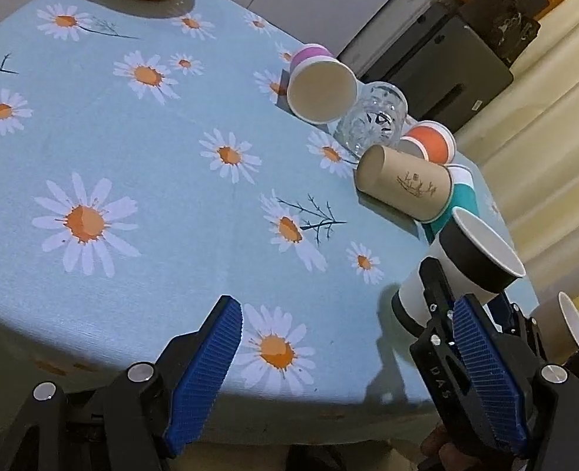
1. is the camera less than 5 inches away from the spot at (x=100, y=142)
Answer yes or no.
No.
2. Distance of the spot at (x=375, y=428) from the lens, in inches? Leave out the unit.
12.8
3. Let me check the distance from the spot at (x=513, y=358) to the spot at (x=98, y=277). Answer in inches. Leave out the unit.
7.3
